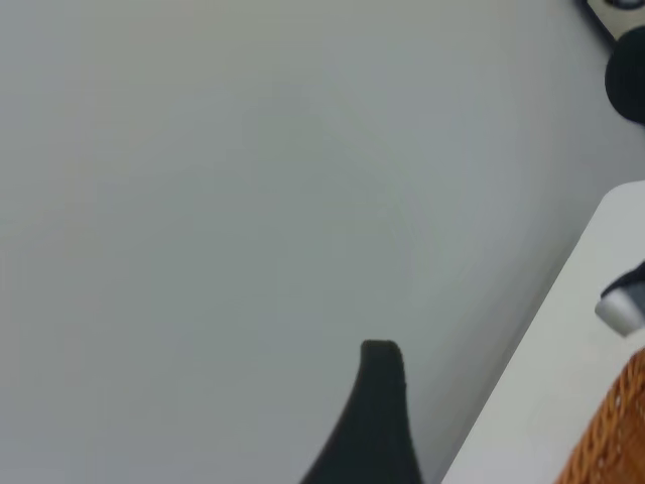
Euclidean distance the grey wall at (202,202) to the surface at (431,318) (inches):
13.0
depth reading for the surface at (431,318) (inches):
29.9
depth of the grey wall at (202,202) (inches):
22.9
nearest to cam (the surface at (578,32)|the surface at (446,259)):
surface at (446,259)
